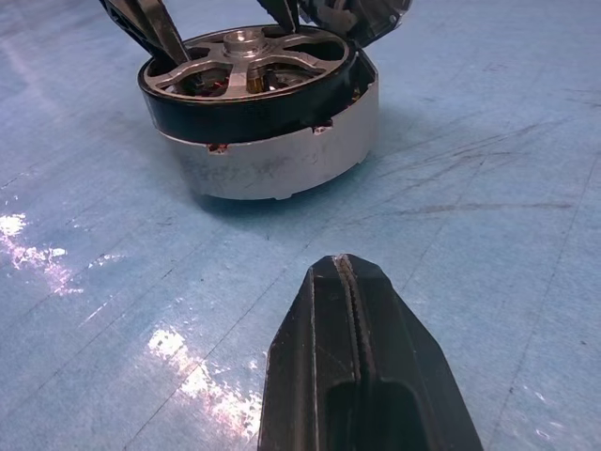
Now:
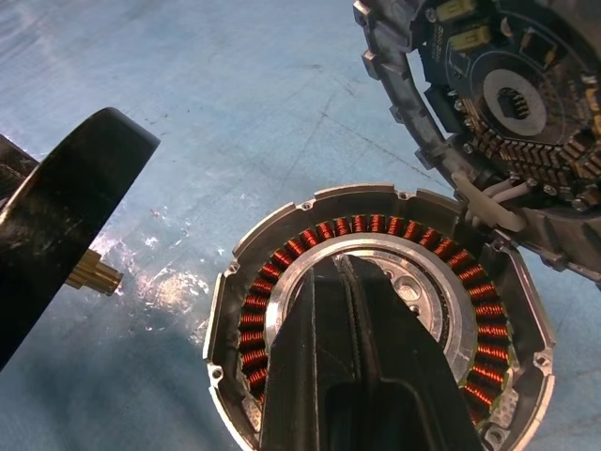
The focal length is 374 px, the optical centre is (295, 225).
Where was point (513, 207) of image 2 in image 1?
[350, 9]
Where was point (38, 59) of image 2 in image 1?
[17, 45]
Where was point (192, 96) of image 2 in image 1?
hidden
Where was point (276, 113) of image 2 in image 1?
hidden
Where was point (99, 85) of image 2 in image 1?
[72, 55]
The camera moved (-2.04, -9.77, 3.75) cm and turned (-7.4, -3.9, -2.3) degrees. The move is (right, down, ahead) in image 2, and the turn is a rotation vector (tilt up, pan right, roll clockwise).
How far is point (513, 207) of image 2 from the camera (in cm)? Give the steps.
Match in image 1: (350, 9)
Lens distortion: small
Without the rotation = (350, 9) rotated by (7.4, 3.9, 2.3) degrees = (393, -62)
Parallax in y = -62 - 207 = -269 px
Pixels from centre = -62 - 225 = -287 px
Depth = (focal length * move down - pixels from centre * move ahead) / parallax = (374 * (-9.77) - (-287) * 3.75) / (-269) = (-3653.98 - (-1076.25)) / (-269) = -2577.73 / (-269) = 9.6 cm
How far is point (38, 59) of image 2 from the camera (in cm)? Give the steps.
Match in image 1: (17, 45)
Lens distortion: small
Without the rotation = (17, 45) rotated by (7.4, 3.9, 2.3) degrees = (44, -19)
Parallax in y = -19 - 59 = -78 px
Pixels from centre = -19 - 225 = -244 px
Depth = (focal length * move down - pixels from centre * move ahead) / parallax = (374 * (-9.77) - (-244) * 3.75) / (-78) = (-3653.98 - (-915)) / (-78) = -2738.98 / (-78) = 35.1 cm
